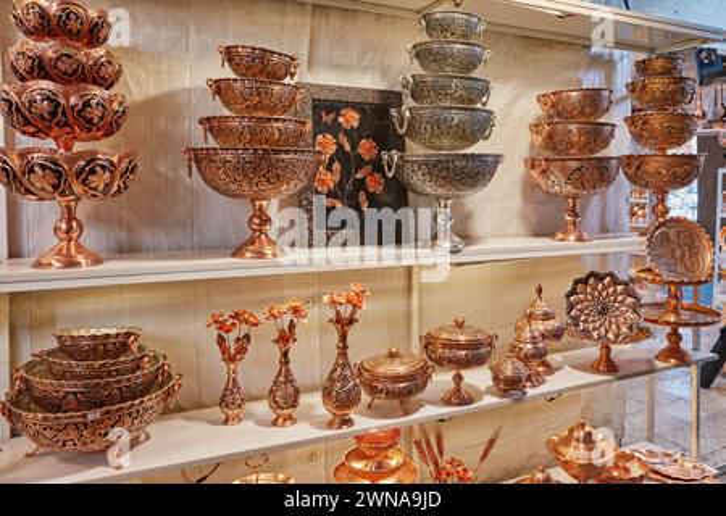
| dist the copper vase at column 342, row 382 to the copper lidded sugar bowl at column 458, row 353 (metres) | 0.31 |
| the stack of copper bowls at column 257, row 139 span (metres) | 0.46 |
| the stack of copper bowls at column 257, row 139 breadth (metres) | 0.26 |
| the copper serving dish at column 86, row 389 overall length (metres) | 0.30 |
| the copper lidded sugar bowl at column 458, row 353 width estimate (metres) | 0.16 |
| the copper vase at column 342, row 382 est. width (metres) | 0.08 |
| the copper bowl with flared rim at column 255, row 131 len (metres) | 0.23 |
